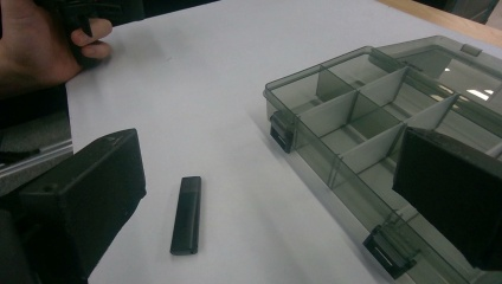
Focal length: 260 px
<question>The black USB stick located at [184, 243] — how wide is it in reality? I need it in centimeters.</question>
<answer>Around 1.6 centimeters, I'd say.</answer>
